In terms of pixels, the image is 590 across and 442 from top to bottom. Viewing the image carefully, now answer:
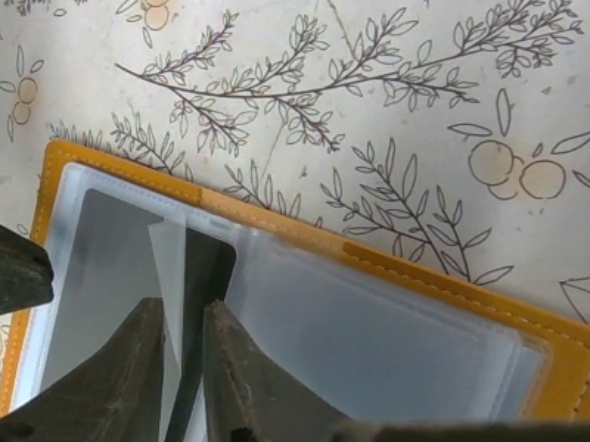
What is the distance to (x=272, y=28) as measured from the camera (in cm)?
16.6

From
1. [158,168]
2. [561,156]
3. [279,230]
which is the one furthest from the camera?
[158,168]

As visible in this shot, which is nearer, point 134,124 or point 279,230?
point 279,230

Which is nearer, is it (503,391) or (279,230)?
(503,391)

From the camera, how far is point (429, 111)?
149 mm

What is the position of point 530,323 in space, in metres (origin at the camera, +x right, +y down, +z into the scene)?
(0.046, 0.021, 0.136)

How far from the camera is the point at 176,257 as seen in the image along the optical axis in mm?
166

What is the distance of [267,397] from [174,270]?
0.084m

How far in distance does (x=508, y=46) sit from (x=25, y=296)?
13.1 centimetres

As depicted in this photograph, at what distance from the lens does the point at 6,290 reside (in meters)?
0.161

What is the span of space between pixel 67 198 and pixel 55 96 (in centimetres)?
4.0

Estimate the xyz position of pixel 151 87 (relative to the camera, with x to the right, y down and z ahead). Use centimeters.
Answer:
(-4.2, -3.9, 18.3)

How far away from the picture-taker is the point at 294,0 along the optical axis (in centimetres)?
16.4

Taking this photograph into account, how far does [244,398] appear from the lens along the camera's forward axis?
0.086 m

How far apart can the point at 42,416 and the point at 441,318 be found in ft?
0.303

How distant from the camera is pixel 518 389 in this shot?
0.137 metres

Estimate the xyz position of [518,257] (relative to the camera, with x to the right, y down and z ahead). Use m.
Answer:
(0.045, 0.008, 0.141)

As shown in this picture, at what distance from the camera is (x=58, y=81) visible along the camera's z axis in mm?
201

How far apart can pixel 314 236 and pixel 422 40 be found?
0.166ft

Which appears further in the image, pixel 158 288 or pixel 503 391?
pixel 158 288

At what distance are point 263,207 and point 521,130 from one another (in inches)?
2.46

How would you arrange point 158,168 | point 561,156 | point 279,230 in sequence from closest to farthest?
point 561,156 → point 279,230 → point 158,168

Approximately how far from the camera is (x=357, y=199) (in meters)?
0.156
